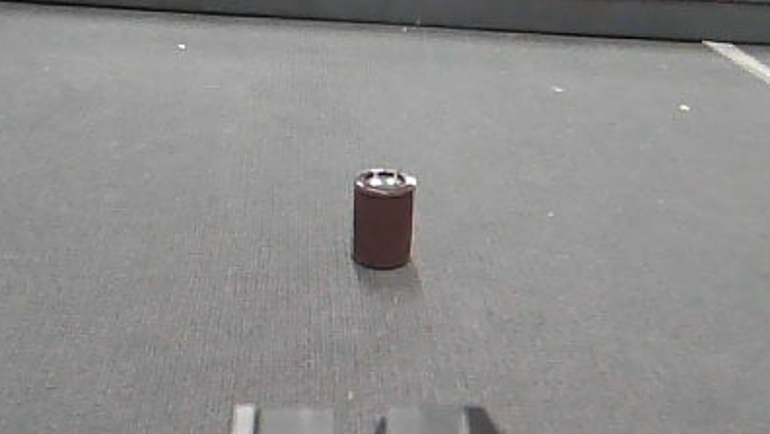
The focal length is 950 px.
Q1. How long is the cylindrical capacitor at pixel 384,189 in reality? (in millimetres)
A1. I'd say 48 millimetres.

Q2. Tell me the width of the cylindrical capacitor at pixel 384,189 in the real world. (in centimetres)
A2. Probably around 2.8 centimetres.

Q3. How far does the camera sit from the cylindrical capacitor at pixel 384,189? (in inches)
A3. Approximately 18.1 inches.

